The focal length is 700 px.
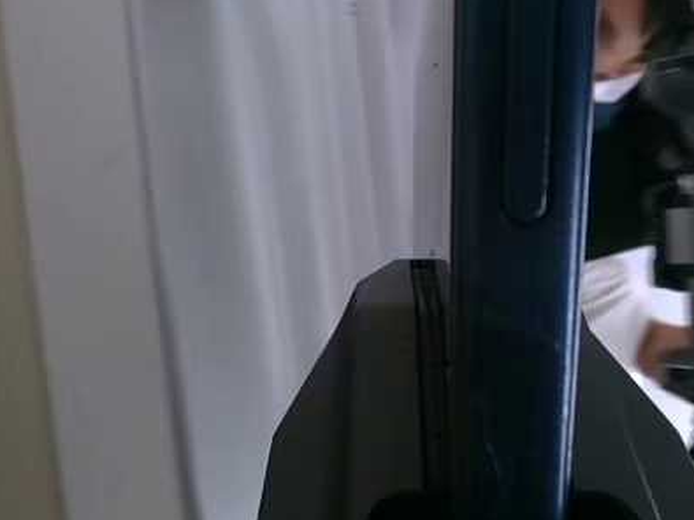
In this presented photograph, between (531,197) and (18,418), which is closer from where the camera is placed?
(531,197)

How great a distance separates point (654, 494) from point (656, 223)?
198 mm

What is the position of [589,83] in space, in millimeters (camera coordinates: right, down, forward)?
(20, -14, 55)

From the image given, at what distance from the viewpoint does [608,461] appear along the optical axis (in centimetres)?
6.3

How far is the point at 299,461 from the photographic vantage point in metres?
0.065

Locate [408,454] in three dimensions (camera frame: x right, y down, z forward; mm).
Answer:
(6, 17, 63)

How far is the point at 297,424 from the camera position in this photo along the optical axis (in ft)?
0.223

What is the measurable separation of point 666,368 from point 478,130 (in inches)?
6.24

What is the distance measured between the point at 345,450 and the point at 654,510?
0.090 feet

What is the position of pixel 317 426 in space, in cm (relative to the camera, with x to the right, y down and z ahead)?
(-0.3, 1.6, 6.7)

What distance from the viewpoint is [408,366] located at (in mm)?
69

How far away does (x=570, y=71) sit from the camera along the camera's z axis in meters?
0.054

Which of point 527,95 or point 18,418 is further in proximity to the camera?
point 18,418

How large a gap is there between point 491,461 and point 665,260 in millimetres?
200

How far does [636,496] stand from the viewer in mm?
60

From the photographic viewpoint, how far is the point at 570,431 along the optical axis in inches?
2.23

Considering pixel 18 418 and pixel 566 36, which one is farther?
pixel 18 418

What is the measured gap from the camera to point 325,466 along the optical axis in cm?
6.4

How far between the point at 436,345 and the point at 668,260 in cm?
18.9

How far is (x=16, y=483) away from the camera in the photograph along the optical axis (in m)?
0.111
